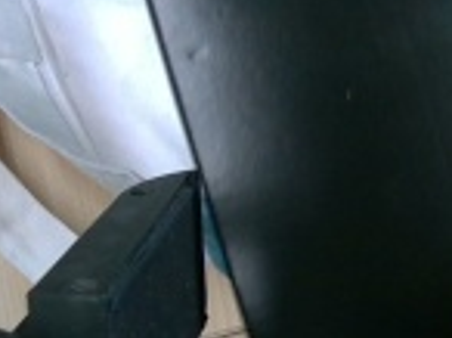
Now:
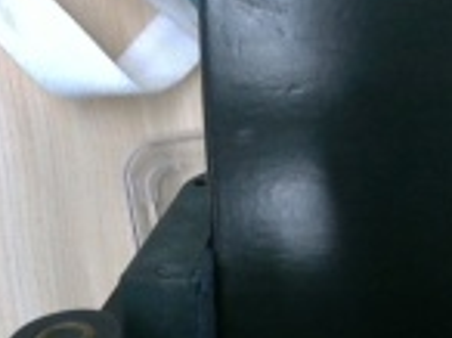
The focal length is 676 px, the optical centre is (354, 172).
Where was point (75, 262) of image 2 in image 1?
out of view
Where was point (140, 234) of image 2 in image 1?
out of view
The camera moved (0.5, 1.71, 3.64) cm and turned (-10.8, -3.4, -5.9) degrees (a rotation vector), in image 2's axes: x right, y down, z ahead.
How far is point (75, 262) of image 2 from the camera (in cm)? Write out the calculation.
In image 1: out of view, so can't triangulate
Depth by eye ≈ 24.1 cm
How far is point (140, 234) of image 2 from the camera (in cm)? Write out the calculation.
In image 1: out of view, so can't triangulate
Depth by eye ≈ 24.6 cm
